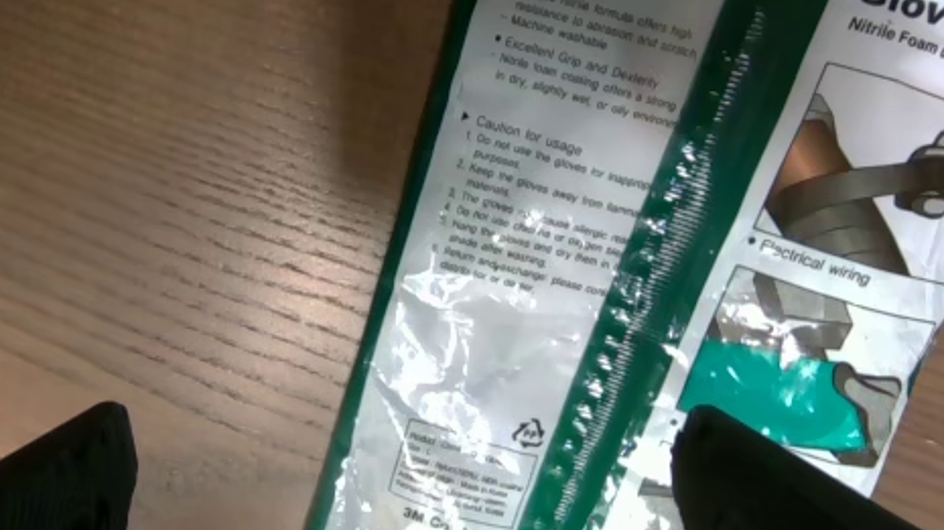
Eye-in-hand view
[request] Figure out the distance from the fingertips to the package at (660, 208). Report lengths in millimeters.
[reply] 87 millimeters
